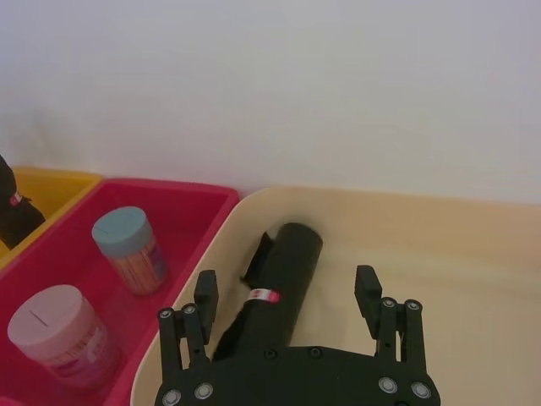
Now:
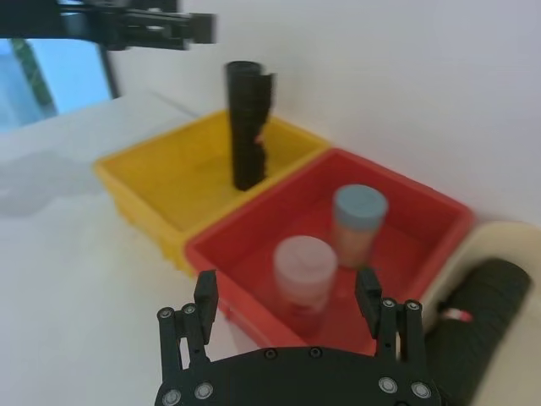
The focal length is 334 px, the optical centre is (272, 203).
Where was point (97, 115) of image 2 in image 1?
out of view
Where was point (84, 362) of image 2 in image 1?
out of view
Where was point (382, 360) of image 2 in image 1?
on the gripper
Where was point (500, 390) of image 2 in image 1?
hidden
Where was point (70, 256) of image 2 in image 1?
out of view
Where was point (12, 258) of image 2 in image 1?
out of view
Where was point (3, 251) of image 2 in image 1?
out of view
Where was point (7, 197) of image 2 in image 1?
out of view
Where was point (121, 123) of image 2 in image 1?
out of view
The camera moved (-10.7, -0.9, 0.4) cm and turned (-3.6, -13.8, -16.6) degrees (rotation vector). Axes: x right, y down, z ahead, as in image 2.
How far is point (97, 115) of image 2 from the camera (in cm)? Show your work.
Match in image 1: out of view, so can't triangulate
Depth ≈ 66.4 cm
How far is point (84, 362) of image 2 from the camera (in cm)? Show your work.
Match in image 1: out of view, so can't triangulate
Depth ≈ 31.4 cm
